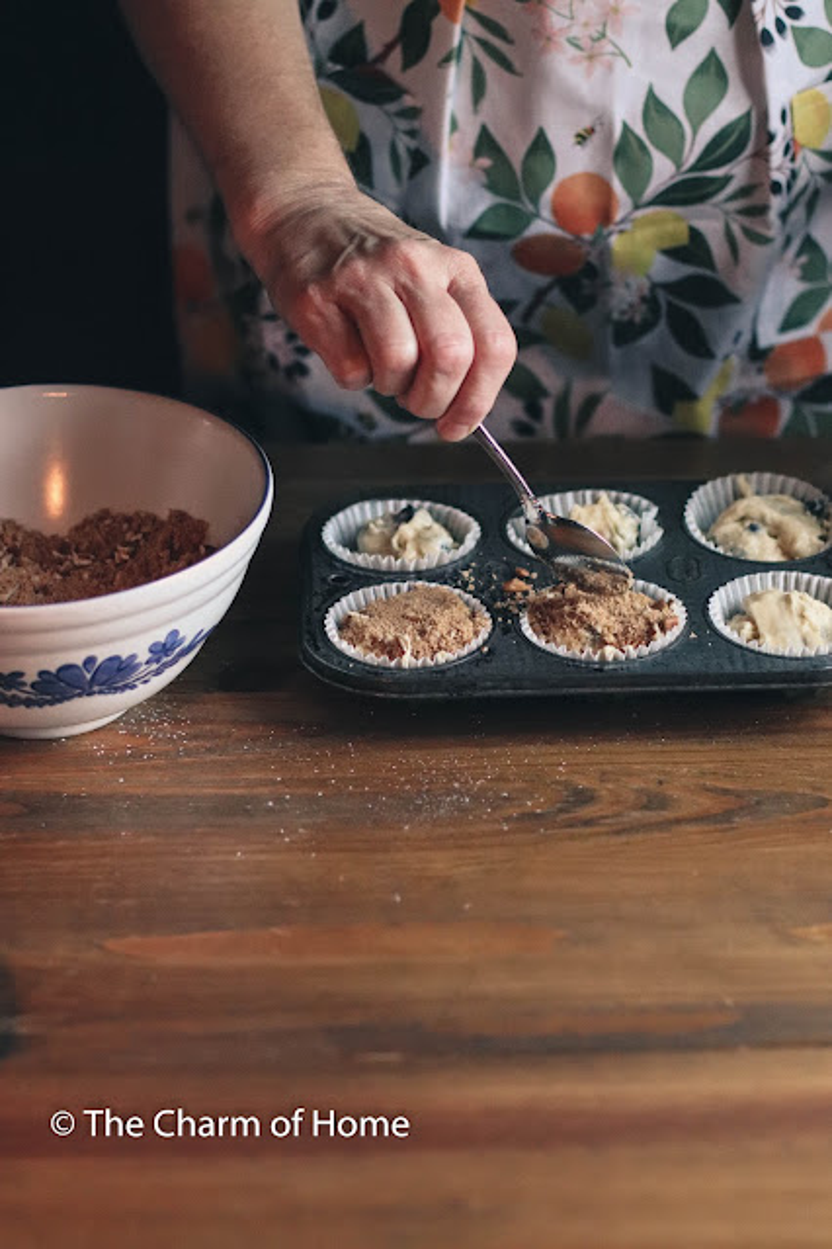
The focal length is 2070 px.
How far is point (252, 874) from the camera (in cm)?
72.0
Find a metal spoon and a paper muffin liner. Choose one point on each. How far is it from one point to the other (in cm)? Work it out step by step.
Metal spoon: at (561, 534), depth ≈ 85.8 cm
Paper muffin liner: at (391, 593), depth ≈ 85.8 cm
Gap in the image plane ≈ 7.4 cm
Depth gap = 85.8 − 85.8 = 0.0 cm
Total distance = √(gap in the image plane² + depth gap²) = √(7.4² + 0.0²) = 7.4 cm
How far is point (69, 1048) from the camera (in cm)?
65.9
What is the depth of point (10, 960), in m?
0.687
